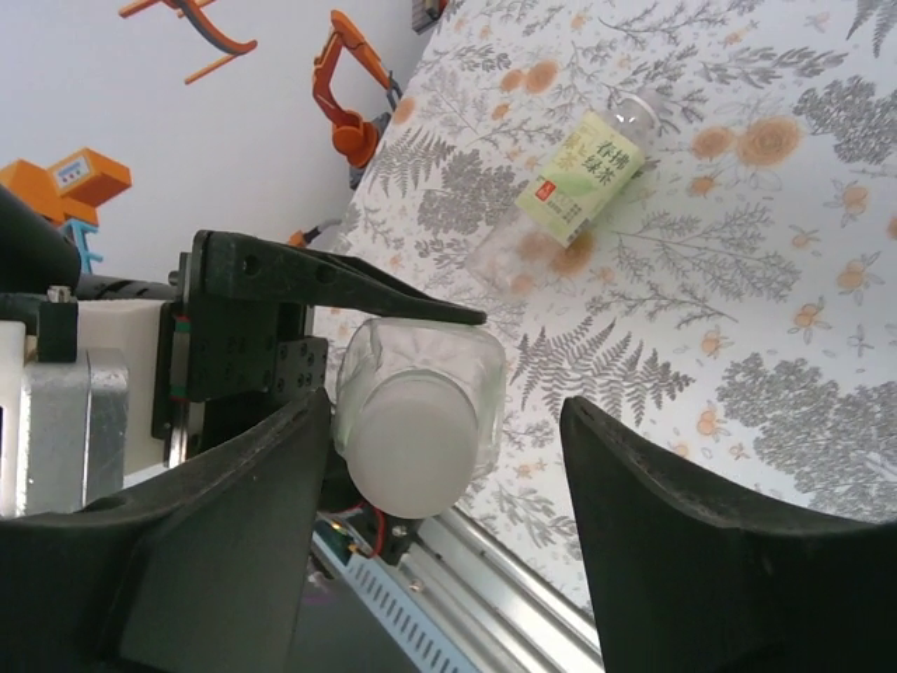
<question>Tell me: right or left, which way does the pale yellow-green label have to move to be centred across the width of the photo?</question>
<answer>Left.</answer>
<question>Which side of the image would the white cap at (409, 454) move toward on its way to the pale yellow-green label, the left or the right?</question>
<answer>Right.</answer>
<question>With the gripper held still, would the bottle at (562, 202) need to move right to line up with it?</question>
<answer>No.</answer>
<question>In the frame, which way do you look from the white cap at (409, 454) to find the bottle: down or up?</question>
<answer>Up.</answer>
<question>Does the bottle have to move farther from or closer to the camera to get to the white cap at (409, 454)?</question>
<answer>Closer.</answer>
